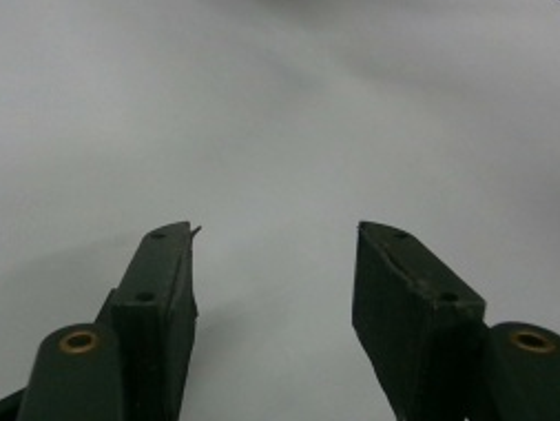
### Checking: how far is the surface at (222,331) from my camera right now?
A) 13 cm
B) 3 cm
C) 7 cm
A) 13 cm

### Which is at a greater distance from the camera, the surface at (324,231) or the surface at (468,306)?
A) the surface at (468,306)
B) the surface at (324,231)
B) the surface at (324,231)

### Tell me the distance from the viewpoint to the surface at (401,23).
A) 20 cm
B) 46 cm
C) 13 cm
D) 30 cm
D) 30 cm

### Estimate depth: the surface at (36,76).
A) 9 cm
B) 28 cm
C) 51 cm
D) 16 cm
D) 16 cm

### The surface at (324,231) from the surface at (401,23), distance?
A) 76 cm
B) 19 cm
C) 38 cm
B) 19 cm

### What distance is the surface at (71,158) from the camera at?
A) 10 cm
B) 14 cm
B) 14 cm

